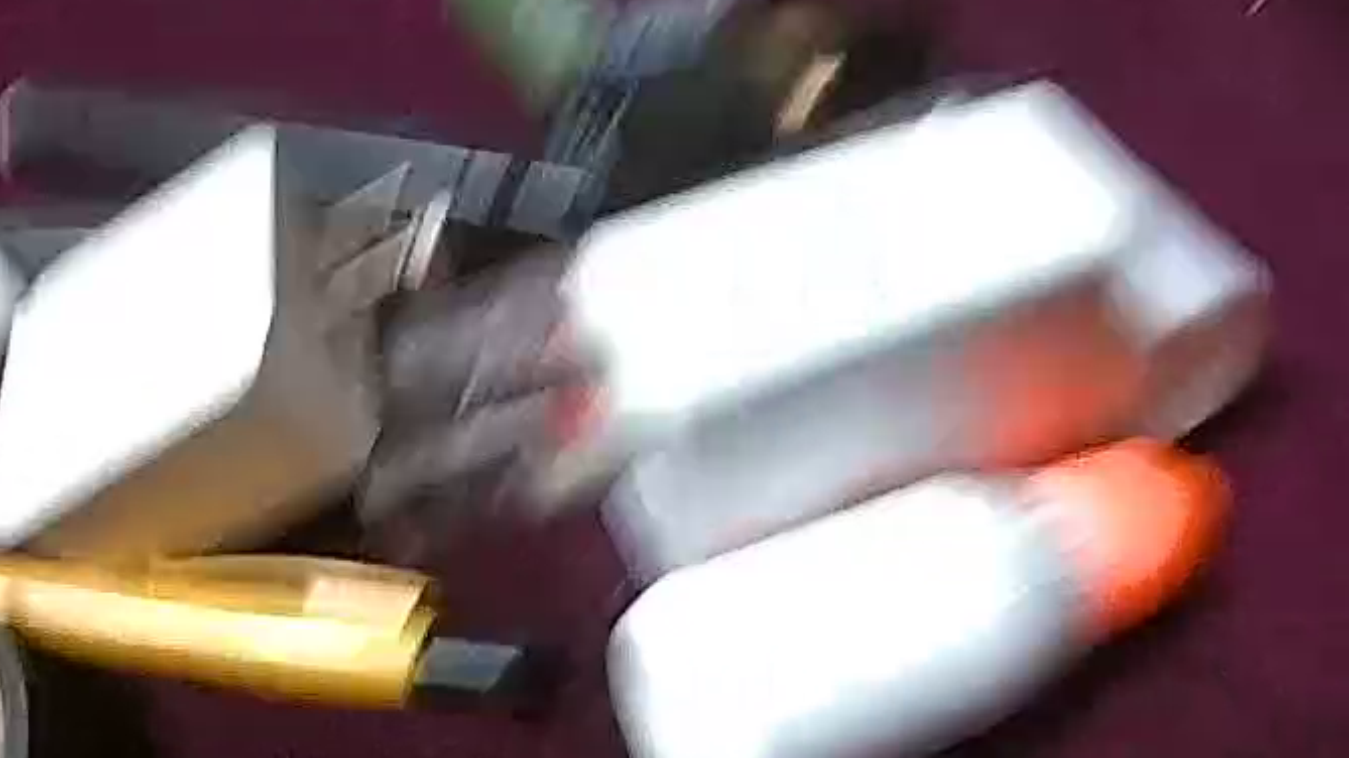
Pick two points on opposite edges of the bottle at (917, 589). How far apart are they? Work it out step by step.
Physical size ≈ 2.4 cm
Edge pixels: (884, 495), (969, 735)
Size in the image = sqrt((969 - 884)^2 + (735 - 495)^2) = 255 px
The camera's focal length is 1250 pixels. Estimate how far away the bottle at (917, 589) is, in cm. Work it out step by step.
Depth = focal length * physical size / size in the image = 1250 * 2.4 / 255 = 11.8 cm
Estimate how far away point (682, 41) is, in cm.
18.9
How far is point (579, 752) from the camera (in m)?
0.135
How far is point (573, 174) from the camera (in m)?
0.159
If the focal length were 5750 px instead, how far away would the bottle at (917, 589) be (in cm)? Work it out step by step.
Depth = focal length * physical size / size in the image = 5750 * 2.4 / 255 = 54.1 cm
